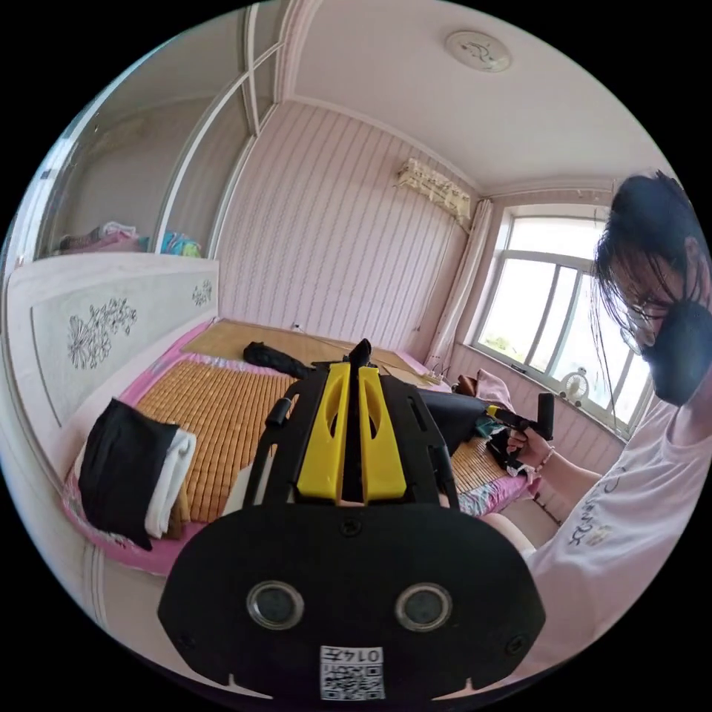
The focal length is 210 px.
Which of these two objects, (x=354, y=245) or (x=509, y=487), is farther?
(x=354, y=245)

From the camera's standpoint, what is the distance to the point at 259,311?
2076mm

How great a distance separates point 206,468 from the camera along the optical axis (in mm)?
513

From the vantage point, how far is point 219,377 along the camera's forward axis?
990 millimetres

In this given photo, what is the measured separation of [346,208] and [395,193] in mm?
653

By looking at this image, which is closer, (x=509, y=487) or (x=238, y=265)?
(x=509, y=487)

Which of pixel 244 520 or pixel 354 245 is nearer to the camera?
pixel 244 520

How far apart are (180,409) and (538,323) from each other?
317.7 centimetres

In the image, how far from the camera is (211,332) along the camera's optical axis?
1.476 metres

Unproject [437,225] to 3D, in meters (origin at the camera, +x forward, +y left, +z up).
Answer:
(2.284, -1.034, 1.802)

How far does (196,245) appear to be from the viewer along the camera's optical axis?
1263 mm

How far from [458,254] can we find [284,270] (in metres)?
2.372

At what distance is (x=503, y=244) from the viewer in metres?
2.250

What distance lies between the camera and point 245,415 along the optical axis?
2.679 ft

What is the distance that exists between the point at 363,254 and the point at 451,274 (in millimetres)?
1374

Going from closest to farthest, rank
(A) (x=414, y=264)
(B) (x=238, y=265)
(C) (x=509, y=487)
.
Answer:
(C) (x=509, y=487) < (B) (x=238, y=265) < (A) (x=414, y=264)

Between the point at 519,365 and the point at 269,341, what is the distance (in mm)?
2699

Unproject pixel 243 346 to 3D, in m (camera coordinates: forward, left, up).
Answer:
(1.445, 0.876, 0.123)

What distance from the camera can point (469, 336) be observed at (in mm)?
2658

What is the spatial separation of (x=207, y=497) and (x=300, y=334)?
1911 mm

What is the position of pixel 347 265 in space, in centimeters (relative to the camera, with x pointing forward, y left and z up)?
(218.6, 12.6, 108.4)

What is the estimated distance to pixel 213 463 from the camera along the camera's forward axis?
541 millimetres

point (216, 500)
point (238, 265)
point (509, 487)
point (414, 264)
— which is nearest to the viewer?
point (216, 500)
